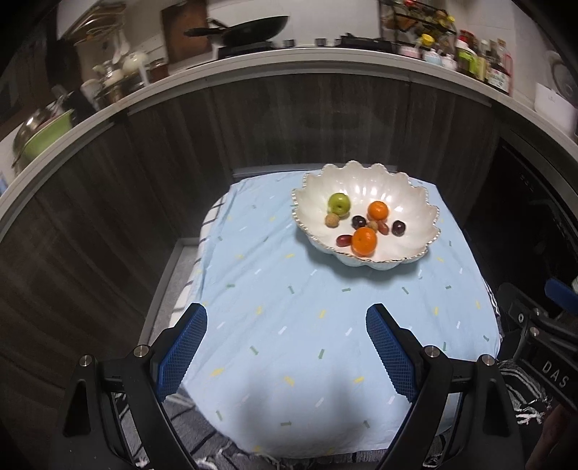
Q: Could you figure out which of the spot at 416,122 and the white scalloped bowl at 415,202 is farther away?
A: the spot at 416,122
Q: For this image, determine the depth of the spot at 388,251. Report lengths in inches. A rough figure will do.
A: approximately 15 in
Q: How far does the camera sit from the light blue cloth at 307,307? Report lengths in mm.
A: approximately 334 mm
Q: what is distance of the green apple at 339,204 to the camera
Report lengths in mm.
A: approximately 422 mm
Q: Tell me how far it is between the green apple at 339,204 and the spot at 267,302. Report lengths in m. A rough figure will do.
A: approximately 0.23 m
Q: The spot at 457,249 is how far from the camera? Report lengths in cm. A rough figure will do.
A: approximately 36 cm
